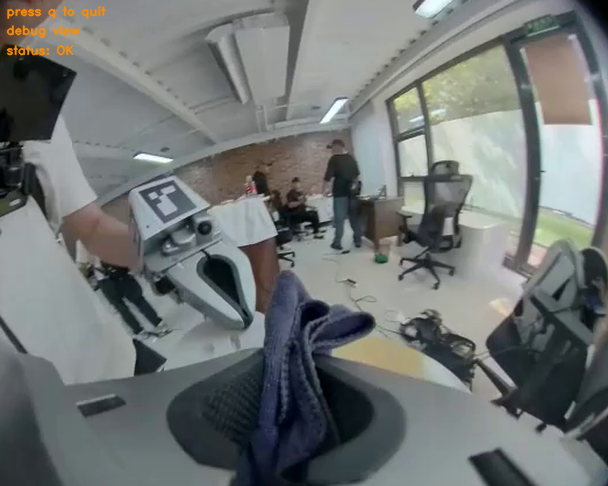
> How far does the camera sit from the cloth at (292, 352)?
Approx. 0.09 metres.
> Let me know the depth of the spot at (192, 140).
Approx. 3.17 metres.
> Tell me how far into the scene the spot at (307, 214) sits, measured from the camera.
Approx. 3.67 metres.
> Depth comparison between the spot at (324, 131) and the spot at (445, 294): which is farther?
The spot at (324, 131).
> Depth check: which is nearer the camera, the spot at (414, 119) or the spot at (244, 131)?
The spot at (414, 119).
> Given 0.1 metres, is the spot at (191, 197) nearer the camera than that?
No.
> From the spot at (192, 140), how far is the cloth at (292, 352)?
Approx. 4.58 metres.
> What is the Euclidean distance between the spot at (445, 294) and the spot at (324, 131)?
Approx. 4.38 metres.
